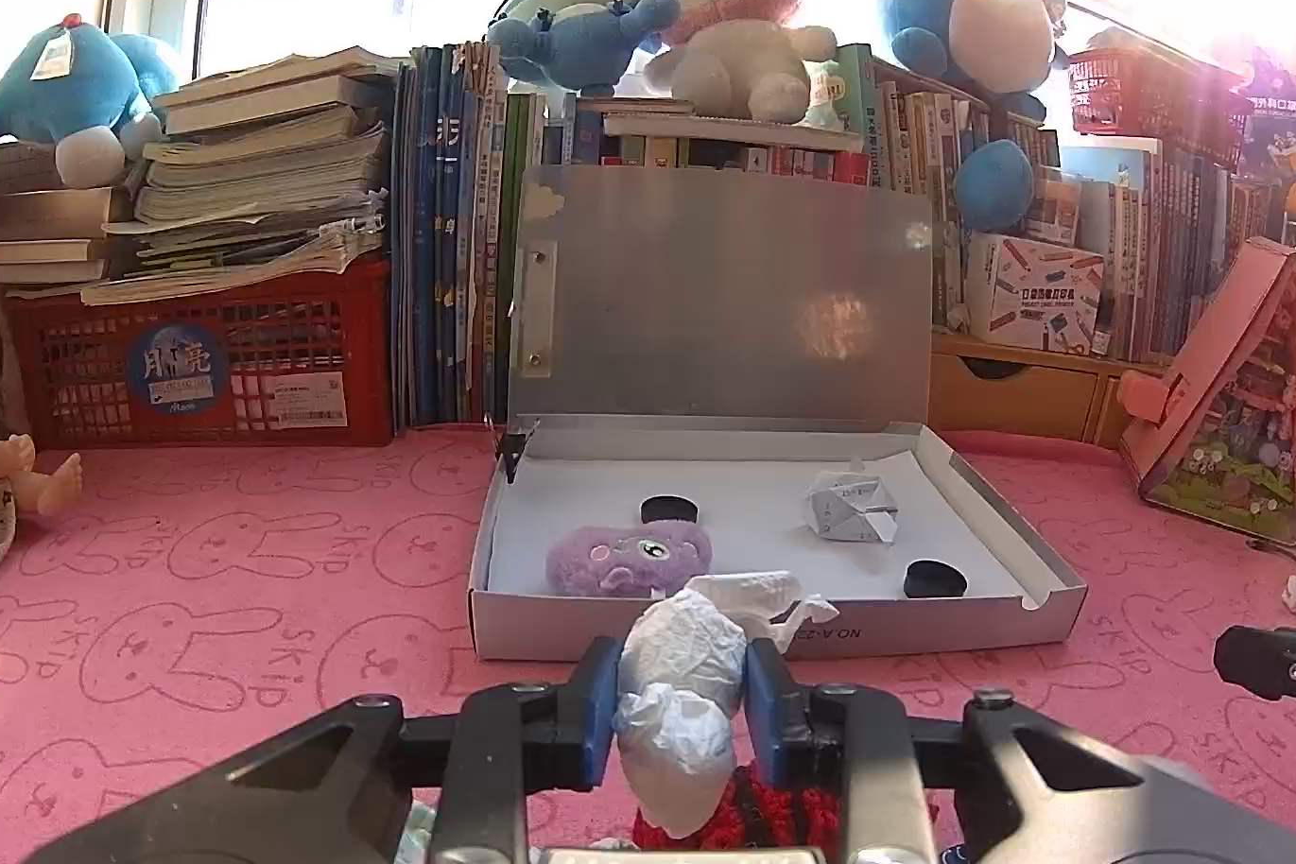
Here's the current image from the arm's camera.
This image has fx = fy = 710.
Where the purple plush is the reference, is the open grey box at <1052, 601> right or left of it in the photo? right
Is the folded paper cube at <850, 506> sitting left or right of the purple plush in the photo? right
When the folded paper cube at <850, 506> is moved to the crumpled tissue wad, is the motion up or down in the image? down
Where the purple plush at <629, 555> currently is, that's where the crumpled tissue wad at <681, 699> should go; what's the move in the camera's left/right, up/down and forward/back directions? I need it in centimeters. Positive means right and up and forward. -2.4, +1.0, +18.5
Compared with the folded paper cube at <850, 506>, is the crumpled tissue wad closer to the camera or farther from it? closer
